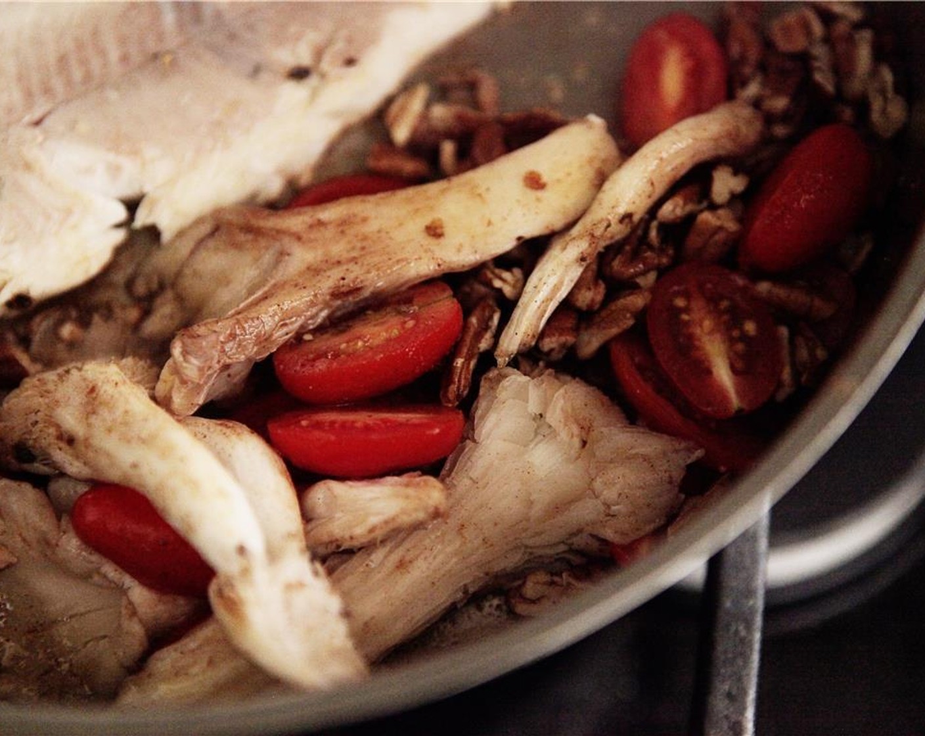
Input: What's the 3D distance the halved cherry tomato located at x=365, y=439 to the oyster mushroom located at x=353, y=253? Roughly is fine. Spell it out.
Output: Thirty-three millimetres.
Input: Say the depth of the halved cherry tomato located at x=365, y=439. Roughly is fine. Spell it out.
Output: Two hundred thirteen millimetres.
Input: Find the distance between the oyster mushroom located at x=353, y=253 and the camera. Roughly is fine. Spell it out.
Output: Two hundred twenty-nine millimetres.
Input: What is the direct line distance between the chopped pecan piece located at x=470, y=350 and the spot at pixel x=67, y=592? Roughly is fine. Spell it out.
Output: Seventy-two millimetres.
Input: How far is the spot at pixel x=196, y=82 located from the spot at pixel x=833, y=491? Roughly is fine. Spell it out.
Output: One hundred thirty-two millimetres.
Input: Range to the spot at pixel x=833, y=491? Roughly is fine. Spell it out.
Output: Two hundred forty-five millimetres.
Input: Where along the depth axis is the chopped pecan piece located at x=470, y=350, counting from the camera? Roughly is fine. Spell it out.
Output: Two hundred twenty-five millimetres.
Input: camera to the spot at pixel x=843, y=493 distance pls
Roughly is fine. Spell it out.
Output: Two hundred forty-five millimetres.
